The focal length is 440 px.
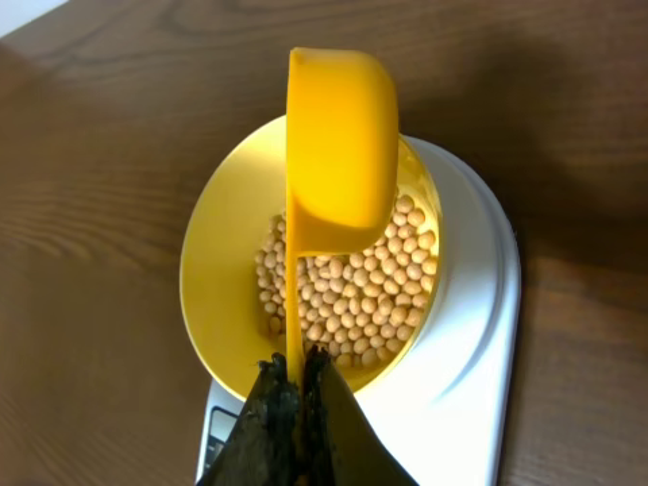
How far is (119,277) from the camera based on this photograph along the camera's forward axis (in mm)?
360

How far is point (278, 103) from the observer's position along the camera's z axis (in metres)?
0.313

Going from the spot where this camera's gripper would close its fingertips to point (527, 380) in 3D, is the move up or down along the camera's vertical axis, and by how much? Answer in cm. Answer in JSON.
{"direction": "down", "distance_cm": 2.4}

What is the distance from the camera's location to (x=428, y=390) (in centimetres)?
18.1

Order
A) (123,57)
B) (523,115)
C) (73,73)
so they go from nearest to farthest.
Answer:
(523,115) < (123,57) < (73,73)

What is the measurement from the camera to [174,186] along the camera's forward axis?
351 mm

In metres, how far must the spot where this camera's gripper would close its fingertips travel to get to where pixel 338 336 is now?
0.098

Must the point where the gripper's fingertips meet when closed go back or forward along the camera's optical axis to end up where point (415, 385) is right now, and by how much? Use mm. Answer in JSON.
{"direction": "forward", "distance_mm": 87}

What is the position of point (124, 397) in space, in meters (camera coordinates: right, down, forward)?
(-0.152, 0.118, 0.321)

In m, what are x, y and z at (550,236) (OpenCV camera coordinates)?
(0.100, -0.003, 0.204)

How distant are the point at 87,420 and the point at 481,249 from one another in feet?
1.081

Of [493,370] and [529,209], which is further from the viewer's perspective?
[529,209]

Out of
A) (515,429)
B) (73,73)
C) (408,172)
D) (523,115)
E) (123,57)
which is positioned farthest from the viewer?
(73,73)

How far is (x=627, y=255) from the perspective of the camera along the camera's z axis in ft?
0.618

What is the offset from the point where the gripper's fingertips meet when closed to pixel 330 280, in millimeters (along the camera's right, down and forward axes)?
(11, -18, 105)

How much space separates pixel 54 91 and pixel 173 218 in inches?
13.27

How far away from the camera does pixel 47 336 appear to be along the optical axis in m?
0.395

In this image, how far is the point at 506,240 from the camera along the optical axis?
0.621 ft

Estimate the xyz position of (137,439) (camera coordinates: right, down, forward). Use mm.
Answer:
(-135, 142, 304)

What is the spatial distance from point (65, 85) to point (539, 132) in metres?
0.535

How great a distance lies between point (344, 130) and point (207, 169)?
0.804 feet

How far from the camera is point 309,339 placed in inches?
7.71

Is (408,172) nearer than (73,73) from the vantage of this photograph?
Yes

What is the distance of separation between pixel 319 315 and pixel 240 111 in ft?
0.652

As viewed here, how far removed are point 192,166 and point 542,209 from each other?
0.826ft

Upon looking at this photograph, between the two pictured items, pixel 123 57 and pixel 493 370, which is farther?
pixel 123 57

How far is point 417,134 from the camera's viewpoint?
25.0cm
